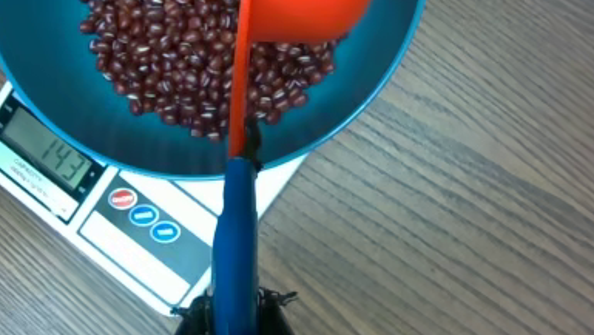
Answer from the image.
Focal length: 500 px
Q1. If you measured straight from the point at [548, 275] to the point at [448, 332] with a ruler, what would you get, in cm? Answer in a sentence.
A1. The point at [548, 275] and the point at [448, 332] are 6.0 cm apart.

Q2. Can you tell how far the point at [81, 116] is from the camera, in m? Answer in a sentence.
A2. In camera coordinates, the point at [81, 116] has a depth of 0.187 m.

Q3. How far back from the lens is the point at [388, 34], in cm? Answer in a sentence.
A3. The point at [388, 34] is at a depth of 19.1 cm.

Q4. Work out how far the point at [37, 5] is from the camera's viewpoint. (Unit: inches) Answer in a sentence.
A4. From where the picture was taken, the point at [37, 5] is about 7.7 in away.

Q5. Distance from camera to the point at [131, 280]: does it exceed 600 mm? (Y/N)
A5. N.

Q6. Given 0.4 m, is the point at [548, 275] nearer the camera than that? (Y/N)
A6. Y.

